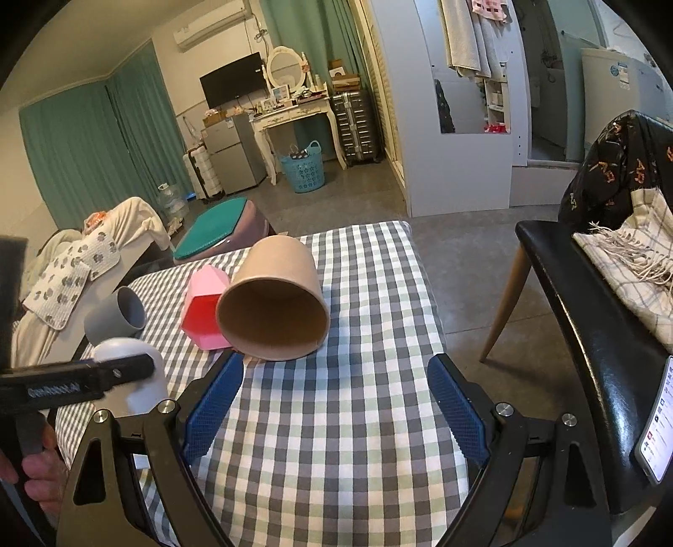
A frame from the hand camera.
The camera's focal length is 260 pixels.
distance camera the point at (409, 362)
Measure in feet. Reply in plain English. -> Approximately 0.6 ft.
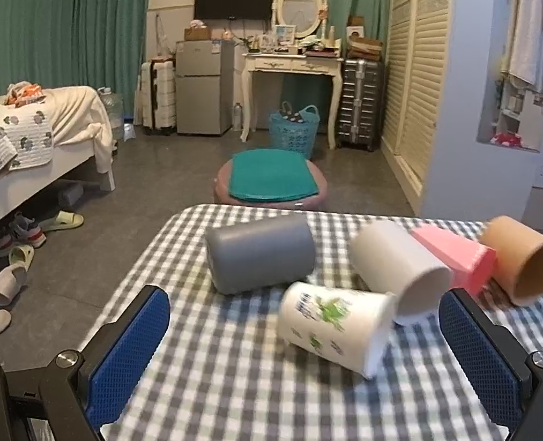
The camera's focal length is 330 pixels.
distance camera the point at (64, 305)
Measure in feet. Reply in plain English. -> Approximately 3.1 ft.
